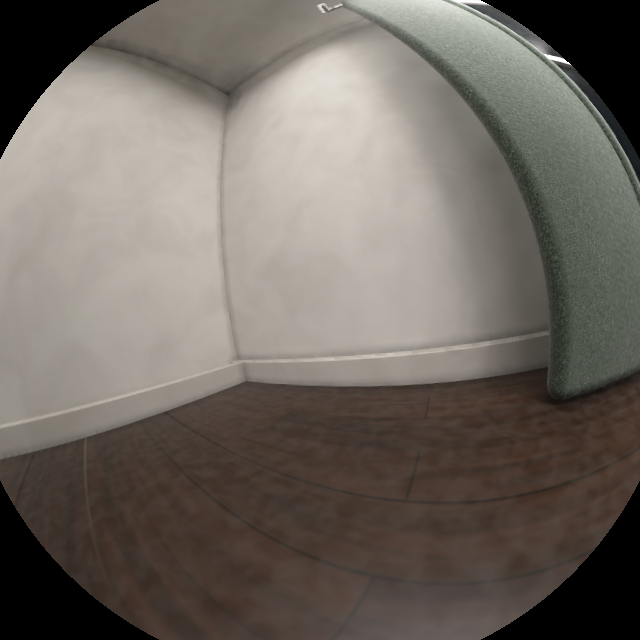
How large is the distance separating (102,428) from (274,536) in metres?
0.845

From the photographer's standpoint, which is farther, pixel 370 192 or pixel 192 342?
pixel 192 342

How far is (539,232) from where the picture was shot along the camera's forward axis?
0.278 m

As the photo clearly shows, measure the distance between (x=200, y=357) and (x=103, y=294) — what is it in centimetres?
63.8

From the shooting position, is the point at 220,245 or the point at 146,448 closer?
the point at 146,448

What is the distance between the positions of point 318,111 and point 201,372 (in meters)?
1.594

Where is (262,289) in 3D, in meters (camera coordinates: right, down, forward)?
(-0.306, -0.162, 1.114)

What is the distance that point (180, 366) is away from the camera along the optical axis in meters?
0.954

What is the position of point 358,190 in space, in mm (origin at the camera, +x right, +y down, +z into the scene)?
(163, -549, 793)

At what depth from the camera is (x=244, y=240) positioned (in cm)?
115.8

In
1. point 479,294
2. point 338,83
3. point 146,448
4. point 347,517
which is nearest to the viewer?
point 347,517

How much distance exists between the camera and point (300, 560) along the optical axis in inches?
6.00

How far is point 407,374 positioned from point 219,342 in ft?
3.408

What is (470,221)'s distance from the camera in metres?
0.592

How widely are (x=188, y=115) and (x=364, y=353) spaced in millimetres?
2158

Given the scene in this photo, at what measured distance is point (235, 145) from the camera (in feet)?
3.843

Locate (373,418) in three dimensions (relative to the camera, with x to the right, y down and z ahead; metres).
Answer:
(0.149, 0.275, 0.547)

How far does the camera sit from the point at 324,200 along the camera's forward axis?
0.877m

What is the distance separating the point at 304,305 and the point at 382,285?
0.370 m

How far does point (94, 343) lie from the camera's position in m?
0.570

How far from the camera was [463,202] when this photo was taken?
1.940 feet

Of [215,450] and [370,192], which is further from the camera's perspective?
[370,192]

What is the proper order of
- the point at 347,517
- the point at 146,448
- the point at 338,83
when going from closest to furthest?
the point at 347,517, the point at 146,448, the point at 338,83
